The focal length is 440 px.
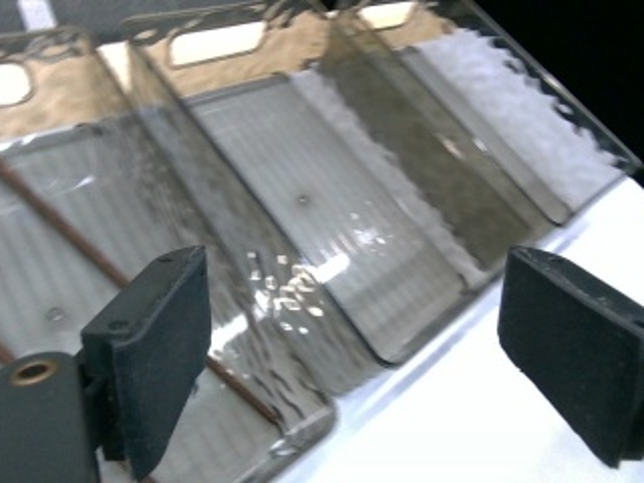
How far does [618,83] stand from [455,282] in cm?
92.3

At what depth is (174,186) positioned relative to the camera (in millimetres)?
230

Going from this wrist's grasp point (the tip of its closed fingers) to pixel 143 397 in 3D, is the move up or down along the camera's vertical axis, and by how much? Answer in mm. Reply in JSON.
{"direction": "down", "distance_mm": 16}

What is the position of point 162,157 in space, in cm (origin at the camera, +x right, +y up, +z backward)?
(-8.3, 4.4, -22.7)

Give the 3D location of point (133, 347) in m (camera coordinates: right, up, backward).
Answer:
(-0.027, -0.015, -0.063)

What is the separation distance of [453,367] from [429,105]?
19.3 cm

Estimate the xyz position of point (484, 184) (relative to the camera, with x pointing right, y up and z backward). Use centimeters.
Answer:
(11.0, 3.9, -29.5)

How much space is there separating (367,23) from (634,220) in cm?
35.0

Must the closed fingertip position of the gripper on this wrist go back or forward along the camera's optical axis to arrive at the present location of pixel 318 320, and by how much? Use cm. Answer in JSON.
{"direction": "forward", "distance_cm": 11.7}

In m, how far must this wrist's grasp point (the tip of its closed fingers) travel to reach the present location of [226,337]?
0.163

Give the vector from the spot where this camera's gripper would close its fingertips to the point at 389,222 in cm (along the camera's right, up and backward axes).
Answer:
(4.4, 2.3, -23.5)

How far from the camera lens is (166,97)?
0.258m

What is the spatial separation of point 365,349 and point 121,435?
0.150 meters

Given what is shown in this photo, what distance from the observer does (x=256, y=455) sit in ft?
0.764

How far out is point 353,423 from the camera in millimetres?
261

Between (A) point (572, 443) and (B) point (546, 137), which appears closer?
(A) point (572, 443)

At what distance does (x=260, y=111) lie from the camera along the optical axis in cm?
36.8

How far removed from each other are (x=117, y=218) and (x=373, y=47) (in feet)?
0.777

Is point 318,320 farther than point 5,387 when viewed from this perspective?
Yes

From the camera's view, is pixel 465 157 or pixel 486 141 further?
pixel 486 141

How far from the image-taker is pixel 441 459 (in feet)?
0.873

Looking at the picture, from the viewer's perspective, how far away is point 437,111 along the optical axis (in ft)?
1.081

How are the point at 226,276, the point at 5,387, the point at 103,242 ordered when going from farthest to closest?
the point at 103,242 > the point at 226,276 > the point at 5,387

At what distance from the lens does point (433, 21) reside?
1.512 ft

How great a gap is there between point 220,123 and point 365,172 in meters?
0.124

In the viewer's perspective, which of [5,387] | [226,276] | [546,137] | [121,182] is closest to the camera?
[5,387]

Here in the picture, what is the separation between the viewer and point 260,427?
240 mm
